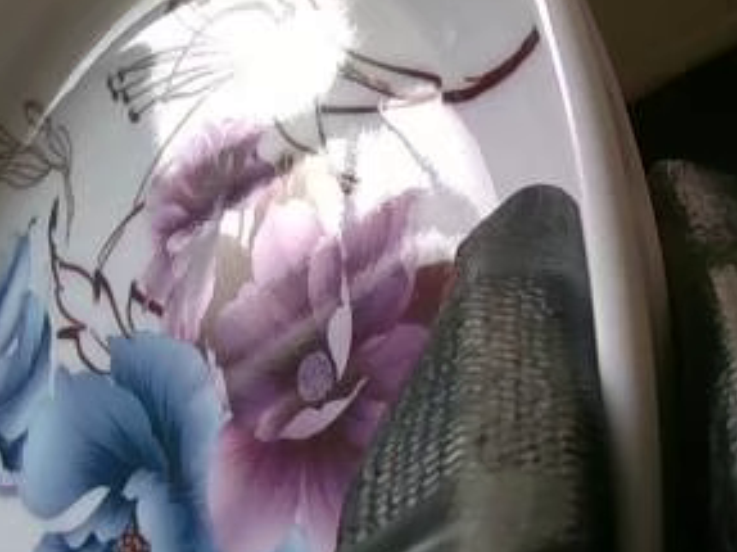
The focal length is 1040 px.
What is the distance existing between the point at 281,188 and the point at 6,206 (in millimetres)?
80

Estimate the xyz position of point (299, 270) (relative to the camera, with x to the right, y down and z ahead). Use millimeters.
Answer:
(-8, -1, 130)

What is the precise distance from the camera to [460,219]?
0.362 feet

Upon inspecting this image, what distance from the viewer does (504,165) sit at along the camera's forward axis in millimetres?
107

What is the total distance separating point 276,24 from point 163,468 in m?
0.06

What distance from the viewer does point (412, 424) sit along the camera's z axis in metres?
0.07

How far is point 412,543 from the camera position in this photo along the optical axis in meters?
0.06

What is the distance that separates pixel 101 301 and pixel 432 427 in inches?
4.34

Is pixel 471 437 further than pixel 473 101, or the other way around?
pixel 473 101

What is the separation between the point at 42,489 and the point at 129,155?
51 mm

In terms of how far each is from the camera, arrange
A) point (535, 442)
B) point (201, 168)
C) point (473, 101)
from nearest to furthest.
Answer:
point (535, 442)
point (473, 101)
point (201, 168)

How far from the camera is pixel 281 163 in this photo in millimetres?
136

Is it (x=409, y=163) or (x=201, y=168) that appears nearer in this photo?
(x=409, y=163)

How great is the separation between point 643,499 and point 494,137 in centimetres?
5.1

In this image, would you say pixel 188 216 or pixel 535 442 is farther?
pixel 188 216

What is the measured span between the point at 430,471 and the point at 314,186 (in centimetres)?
7.4

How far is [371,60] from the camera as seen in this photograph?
12.8cm

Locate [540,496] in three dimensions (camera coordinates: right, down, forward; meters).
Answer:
(0.010, 0.012, 0.058)

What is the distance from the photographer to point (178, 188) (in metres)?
0.15

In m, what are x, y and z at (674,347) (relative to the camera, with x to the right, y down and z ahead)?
(0.021, 0.005, 0.071)

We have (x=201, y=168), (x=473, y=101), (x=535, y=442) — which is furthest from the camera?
(x=201, y=168)

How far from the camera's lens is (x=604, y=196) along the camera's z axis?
0.07 metres

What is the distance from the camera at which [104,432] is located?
15.6cm
